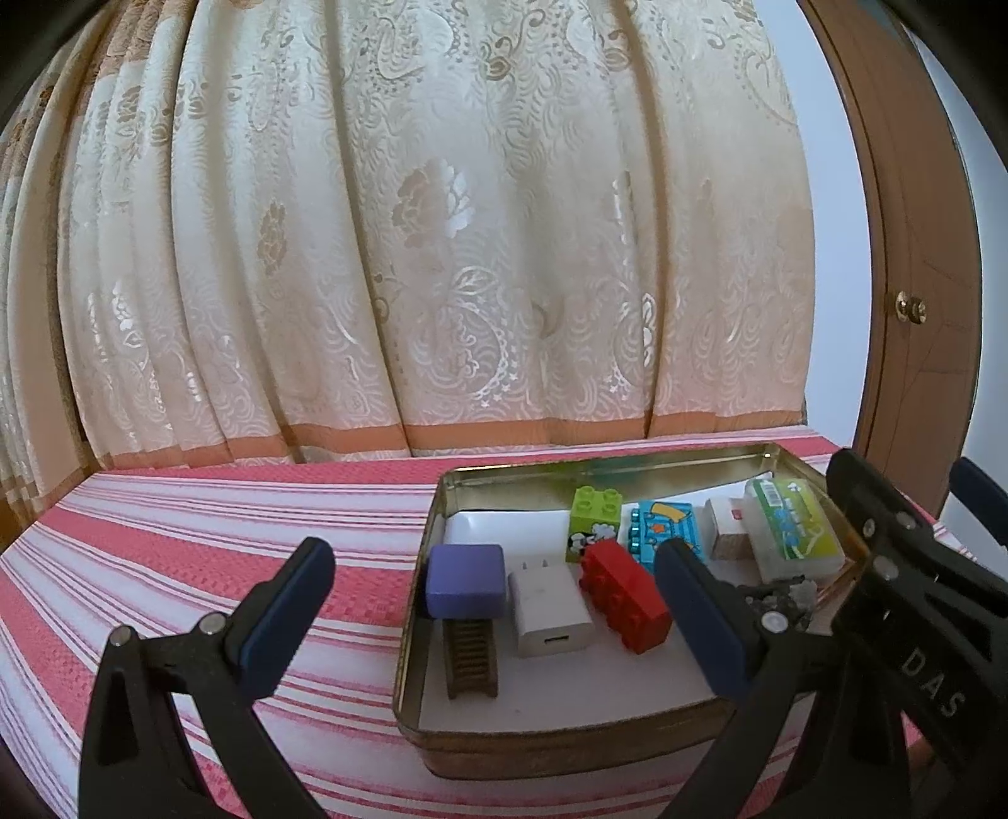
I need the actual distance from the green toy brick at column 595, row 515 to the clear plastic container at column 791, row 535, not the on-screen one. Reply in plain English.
From the green toy brick at column 595, row 515 to the clear plastic container at column 791, row 535 it is 123 millimetres.
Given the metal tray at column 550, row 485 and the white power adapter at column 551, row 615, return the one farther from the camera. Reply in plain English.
For the metal tray at column 550, row 485 versus the white power adapter at column 551, row 615, the deeper object is the metal tray.
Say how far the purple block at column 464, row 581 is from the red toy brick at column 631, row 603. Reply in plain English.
The direct distance between the purple block at column 464, row 581 and the red toy brick at column 631, row 603 works out to 83 millimetres.
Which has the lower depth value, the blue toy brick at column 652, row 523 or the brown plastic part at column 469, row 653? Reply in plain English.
Out of the blue toy brick at column 652, row 523 and the brown plastic part at column 469, row 653, closest to the camera is the brown plastic part.
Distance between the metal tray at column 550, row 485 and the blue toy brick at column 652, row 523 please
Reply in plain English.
Measured point to point, the metal tray at column 550, row 485 and the blue toy brick at column 652, row 523 are 87 millimetres apart.
